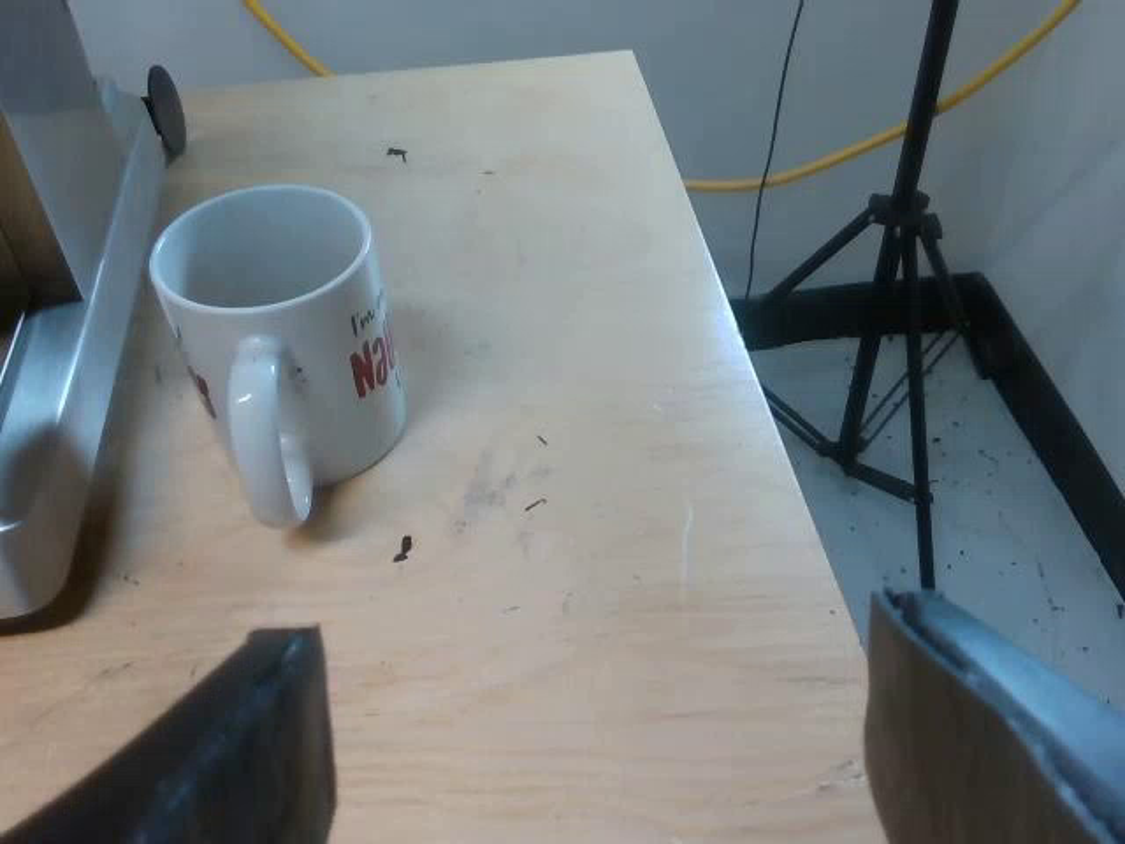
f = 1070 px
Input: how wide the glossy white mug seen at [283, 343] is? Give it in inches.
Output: 3.1 in
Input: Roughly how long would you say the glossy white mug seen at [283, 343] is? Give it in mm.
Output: 124 mm
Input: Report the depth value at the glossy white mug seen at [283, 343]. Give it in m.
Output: 0.389 m
